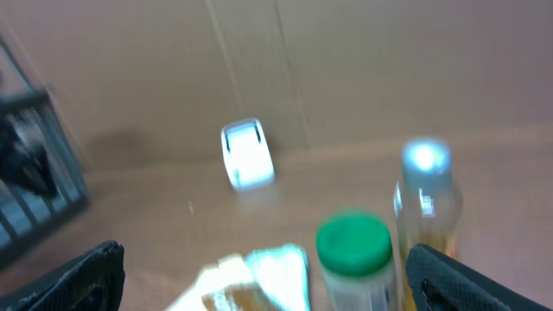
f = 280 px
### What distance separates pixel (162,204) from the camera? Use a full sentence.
In camera coordinates, pixel (162,204) has a depth of 582 mm.

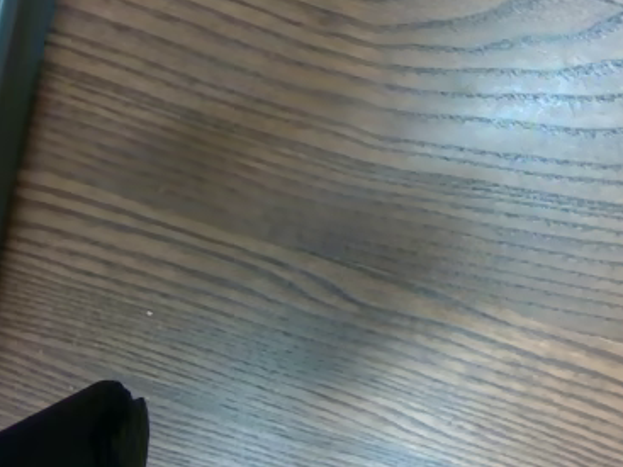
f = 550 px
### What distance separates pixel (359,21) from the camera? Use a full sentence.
In camera coordinates, pixel (359,21) has a depth of 195 mm.

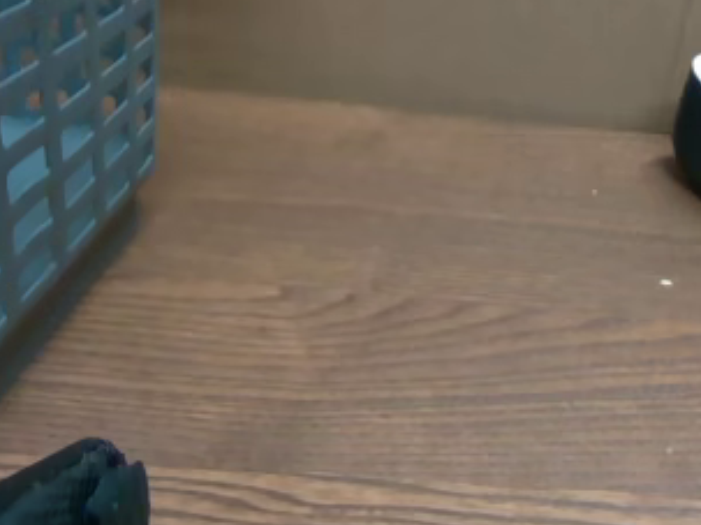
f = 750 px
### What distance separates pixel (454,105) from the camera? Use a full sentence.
In camera coordinates, pixel (454,105) has a depth of 614 mm.

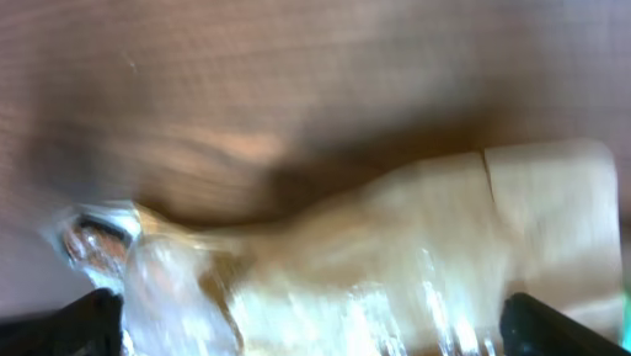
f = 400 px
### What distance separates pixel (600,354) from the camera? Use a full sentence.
In camera coordinates, pixel (600,354) has a depth of 65 mm.

